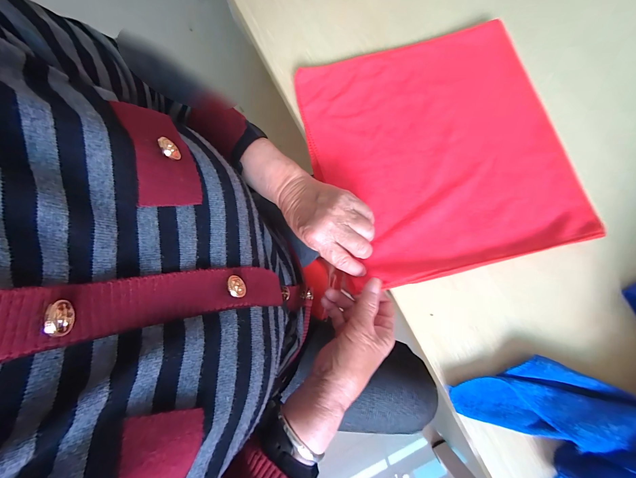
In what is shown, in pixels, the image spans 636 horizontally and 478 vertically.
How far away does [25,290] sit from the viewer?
0.114 meters

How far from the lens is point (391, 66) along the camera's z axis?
0.378 m

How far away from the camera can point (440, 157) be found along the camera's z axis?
0.352 m

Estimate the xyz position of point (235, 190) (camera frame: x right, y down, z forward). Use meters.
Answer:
(-0.066, -0.039, 0.214)

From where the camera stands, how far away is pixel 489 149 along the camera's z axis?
35.7 cm

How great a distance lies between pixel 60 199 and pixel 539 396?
1.442 ft

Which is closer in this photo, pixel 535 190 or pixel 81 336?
pixel 81 336

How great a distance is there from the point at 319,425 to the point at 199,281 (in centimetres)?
16.3

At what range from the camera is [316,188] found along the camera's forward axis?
0.306 meters

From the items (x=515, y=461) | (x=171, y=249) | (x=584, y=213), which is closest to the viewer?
(x=171, y=249)

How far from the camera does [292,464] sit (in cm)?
22.1

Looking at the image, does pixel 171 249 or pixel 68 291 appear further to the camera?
pixel 171 249

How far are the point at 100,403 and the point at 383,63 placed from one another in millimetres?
458

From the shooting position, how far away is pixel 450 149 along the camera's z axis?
0.355m

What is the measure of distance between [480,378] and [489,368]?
0.021 metres

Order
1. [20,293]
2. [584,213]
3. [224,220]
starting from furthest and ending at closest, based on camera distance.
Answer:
[584,213] → [224,220] → [20,293]

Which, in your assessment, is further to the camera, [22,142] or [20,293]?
[22,142]

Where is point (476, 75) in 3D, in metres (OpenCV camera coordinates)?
(0.223, -0.230, 0.376)

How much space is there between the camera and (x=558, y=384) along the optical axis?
286mm

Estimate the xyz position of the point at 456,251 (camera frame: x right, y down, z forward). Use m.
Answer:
(0.166, 0.015, 0.320)

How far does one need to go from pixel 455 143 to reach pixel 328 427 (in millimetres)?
363

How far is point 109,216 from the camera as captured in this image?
0.152 m

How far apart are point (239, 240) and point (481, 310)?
0.951ft
